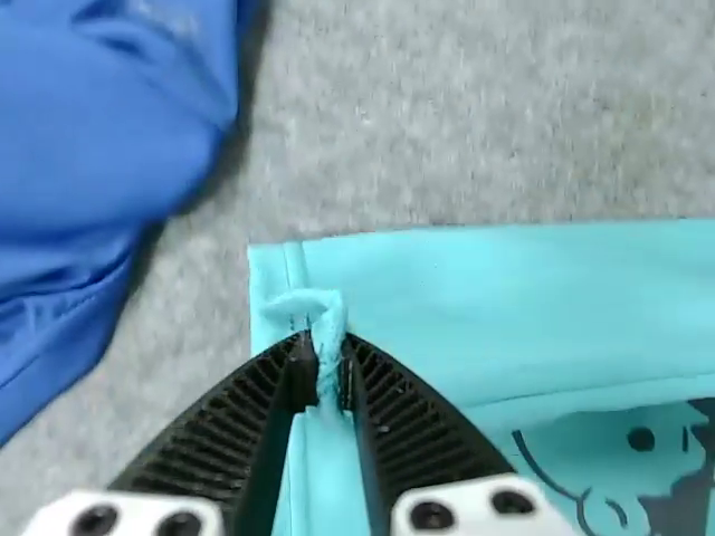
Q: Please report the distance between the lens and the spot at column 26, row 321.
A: ~19.8 centimetres.
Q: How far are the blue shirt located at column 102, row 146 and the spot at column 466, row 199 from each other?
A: ~14.7 centimetres.
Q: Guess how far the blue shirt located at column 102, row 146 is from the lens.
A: ~20.5 centimetres.
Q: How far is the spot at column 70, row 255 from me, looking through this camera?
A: ~20.1 centimetres.
